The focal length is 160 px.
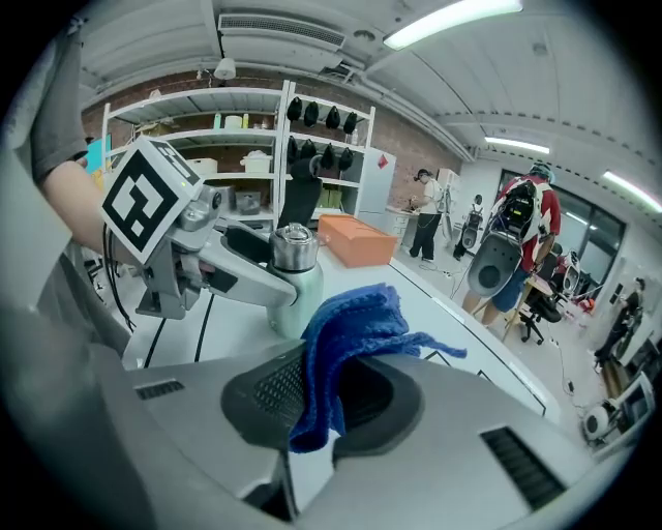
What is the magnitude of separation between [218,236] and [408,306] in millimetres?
325

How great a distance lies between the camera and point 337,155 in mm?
1747

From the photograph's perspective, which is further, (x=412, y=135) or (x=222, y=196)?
(x=412, y=135)

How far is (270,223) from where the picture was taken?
1.691m

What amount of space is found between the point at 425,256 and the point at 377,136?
233.8cm

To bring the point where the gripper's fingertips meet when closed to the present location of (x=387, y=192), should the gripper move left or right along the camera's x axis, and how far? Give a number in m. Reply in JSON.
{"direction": "right", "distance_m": 0.846}

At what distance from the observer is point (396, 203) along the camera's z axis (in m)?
3.036

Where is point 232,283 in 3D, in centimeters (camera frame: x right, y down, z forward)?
(-8.4, 1.6, 12.1)

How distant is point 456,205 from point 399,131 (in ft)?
8.385

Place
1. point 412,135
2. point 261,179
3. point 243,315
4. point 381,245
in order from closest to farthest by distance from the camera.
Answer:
point 243,315 < point 381,245 < point 261,179 < point 412,135

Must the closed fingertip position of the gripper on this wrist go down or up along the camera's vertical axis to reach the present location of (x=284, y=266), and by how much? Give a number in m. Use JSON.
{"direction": "up", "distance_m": 0.051}

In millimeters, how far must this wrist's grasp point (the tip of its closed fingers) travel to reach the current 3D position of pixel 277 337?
122

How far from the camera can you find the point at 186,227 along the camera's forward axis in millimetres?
99

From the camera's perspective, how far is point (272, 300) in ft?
0.469

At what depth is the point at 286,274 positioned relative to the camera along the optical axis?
0.153 meters

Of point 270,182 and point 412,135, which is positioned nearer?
point 270,182

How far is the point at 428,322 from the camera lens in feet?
0.824

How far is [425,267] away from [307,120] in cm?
261.7

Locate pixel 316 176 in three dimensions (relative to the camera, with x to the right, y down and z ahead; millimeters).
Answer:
(-84, -525, 863)

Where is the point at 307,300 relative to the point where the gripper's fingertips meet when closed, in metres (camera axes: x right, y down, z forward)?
(-0.017, -0.013, 0.059)

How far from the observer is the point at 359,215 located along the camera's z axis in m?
2.095

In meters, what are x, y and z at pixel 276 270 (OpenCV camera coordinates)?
(-0.055, 0.007, 0.156)

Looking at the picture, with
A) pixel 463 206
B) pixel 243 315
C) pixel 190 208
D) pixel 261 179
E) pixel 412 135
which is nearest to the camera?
pixel 190 208

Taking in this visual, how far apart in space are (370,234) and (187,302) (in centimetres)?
42.4

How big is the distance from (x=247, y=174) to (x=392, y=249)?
158.3 centimetres

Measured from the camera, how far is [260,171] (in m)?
1.378

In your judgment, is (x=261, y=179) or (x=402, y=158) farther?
(x=402, y=158)
